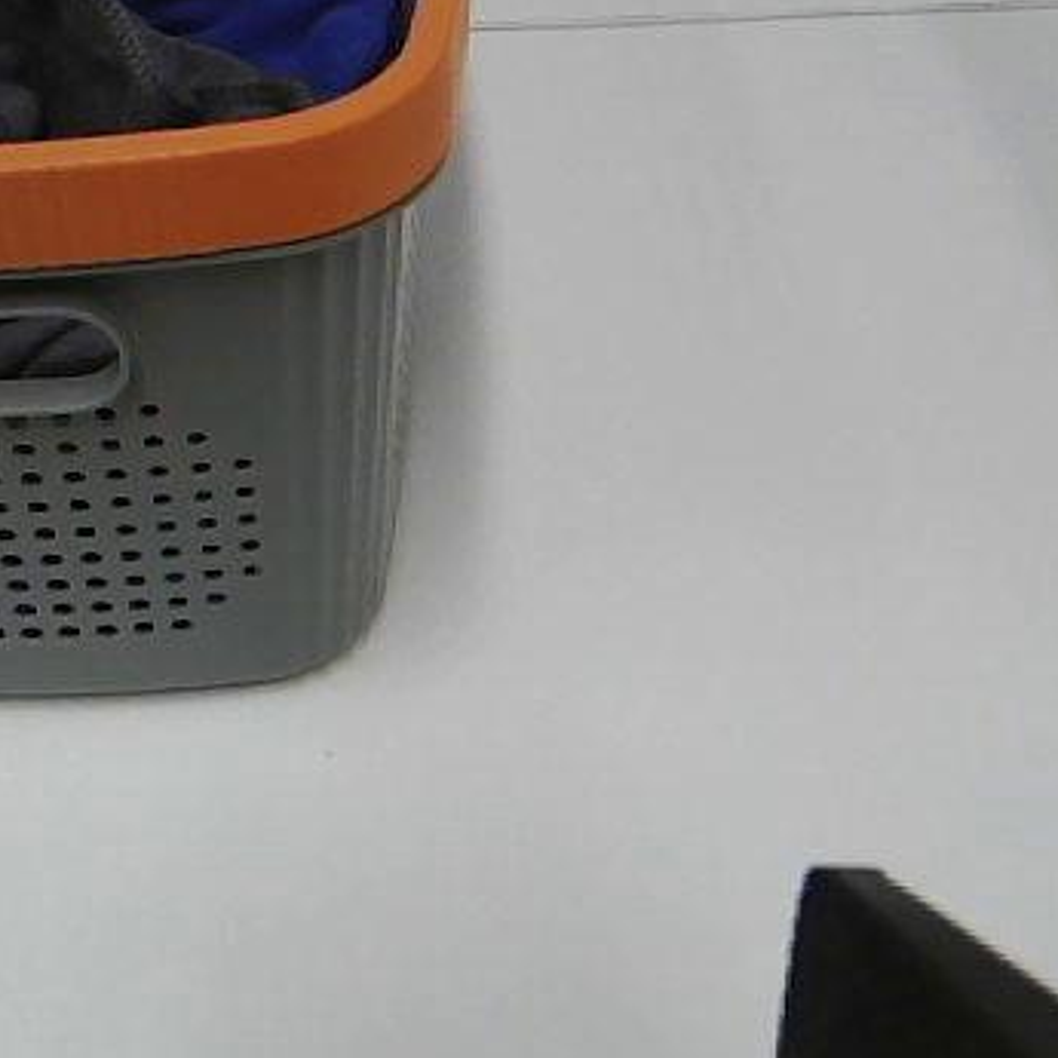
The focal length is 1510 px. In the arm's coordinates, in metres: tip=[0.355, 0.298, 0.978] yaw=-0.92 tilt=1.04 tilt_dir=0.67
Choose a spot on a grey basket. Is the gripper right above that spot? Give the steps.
Grey basket: at (1, 547)
Spot straight below the gripper: below the image
Error right in the image ≈ -0.085 m
Error up in the image ≈ 0.198 m
Image right, in the arm's axes = (cos(yaw), sin(yaw)) = (cos(-0.92), sin(-0.92)) = (0.606, -0.796)
Image up, in the arm's axes = (-sin(yaw), cos(yaw)) = (0.796, 0.606)
Move = error right × image right + error up × image up = -0.085 × (0.606, -0.796) + 0.198 × (0.796, 0.606) = (0.106, 0.188) m
New position = tip + move = (0.355, 0.298) + (0.106, 0.188) = (0.461, 0.486) m
Distance to move = √(0.106² + 0.188²) = 0.216 m
Lined up (within 0.02 m)? 0.216 ≥ 0.02, so no
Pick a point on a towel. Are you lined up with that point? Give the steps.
Towel: at (19, 65)
Spot straight below the gripper: below the image
Error right in the image ≈ -0.097 m
Error up in the image ≈ 0.370 m
Image right, in the arm's axes = (cos(yaw), sin(yaw)) = (cos(-0.92), sin(-0.92)) = (0.606, -0.796)
Image up, in the arm's axes = (-sin(yaw), cos(yaw)) = (0.796, 0.606)
Move = error right × image right + error up × image up = -0.097 × (0.606, -0.796) + 0.370 × (0.796, 0.606) = (0.236, 0.301) m
New position = tip + move = (0.355, 0.298) + (0.236, 0.301) = (0.591, 0.599) m
Distance to move = √(0.236² + 0.301²) = 0.382 m
Lined up (within 0.02 m)? 0.382 ≥ 0.02, so no
